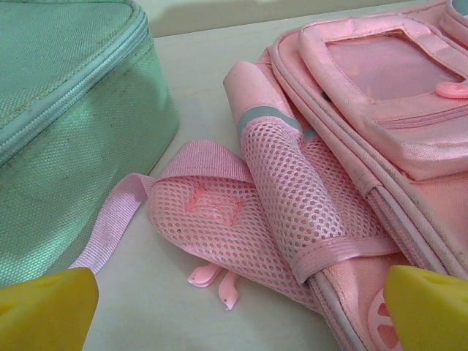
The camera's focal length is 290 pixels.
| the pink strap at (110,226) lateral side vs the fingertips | left |
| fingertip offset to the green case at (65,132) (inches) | left 3, then up 1, then forward 3 |
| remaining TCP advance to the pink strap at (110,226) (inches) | 3 |
